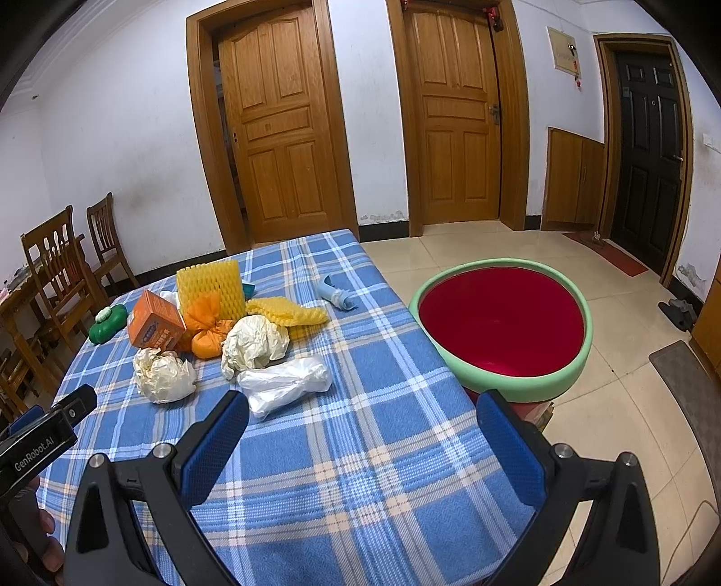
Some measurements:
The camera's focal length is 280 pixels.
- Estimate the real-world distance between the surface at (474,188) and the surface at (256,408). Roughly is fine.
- 232 cm.
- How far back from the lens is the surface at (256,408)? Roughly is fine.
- 19 cm.
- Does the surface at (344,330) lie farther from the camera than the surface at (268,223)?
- No.
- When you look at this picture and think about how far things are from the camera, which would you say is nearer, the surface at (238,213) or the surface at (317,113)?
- The surface at (317,113).
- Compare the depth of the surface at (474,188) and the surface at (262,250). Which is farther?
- The surface at (474,188).
